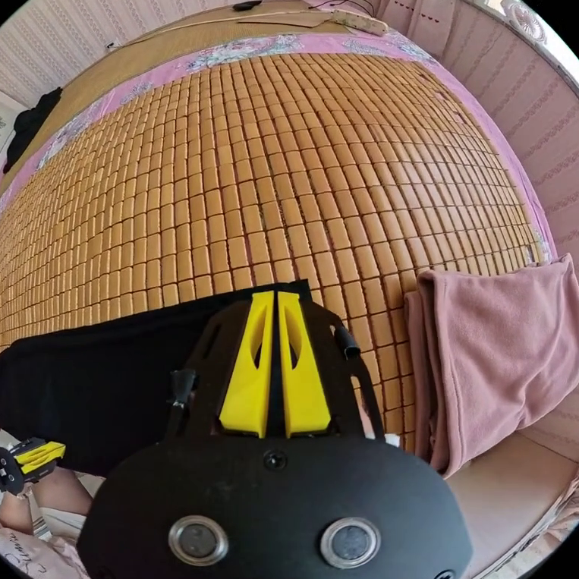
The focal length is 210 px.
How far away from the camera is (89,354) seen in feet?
0.660

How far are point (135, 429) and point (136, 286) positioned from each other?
18.3cm

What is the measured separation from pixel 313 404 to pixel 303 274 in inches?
6.33

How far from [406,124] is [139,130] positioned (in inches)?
17.84

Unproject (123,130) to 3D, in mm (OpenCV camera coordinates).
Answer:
(-314, -311, 262)

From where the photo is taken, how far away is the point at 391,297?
20.9cm

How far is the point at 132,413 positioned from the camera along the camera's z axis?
191 millimetres

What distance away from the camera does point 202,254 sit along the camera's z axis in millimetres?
219

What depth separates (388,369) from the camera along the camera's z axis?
19.9 centimetres

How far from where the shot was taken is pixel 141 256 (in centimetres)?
22.2

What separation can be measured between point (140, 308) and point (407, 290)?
0.991ft

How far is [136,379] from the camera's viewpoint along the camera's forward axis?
196mm

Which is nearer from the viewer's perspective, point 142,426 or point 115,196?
point 142,426

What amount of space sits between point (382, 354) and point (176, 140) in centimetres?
39.9

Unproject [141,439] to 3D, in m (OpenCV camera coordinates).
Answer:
(-0.182, 0.190, 0.185)

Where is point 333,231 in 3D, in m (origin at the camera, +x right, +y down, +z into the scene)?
(0.047, -0.061, 0.221)

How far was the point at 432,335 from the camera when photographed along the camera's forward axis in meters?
0.171

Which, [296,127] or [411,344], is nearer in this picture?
[411,344]

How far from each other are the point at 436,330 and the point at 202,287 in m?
0.236

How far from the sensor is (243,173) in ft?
0.770
